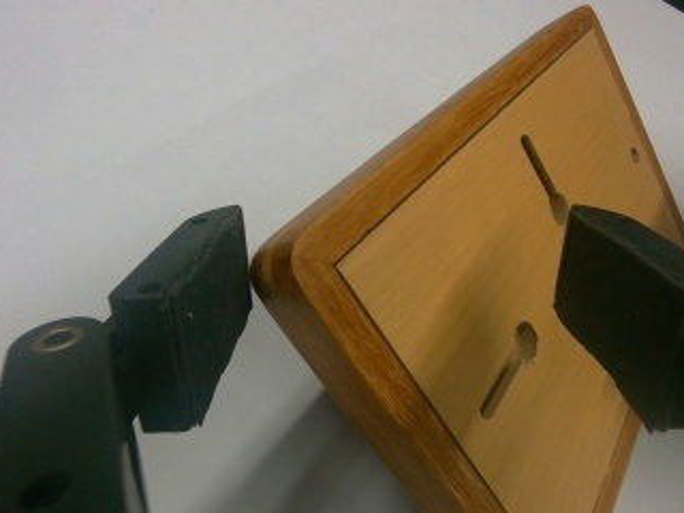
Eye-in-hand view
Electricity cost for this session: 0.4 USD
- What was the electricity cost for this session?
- 0.4 USD
- Figure out whether the board at (456, 257) or the surface at (251, 244) is nearer the camera.
- The board at (456, 257).
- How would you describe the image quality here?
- The picture is somewhat soft and grainy, with fairly dim lighting and soft shadows.
- Pick the nearer of the surface at (511, 152) and the surface at (409, 148).
- The surface at (409, 148).
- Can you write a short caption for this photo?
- A robot gripper's dark fingers reach around a wooden board with a framed edge on a pale surface.
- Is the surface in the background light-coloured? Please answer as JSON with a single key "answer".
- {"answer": "yes"}
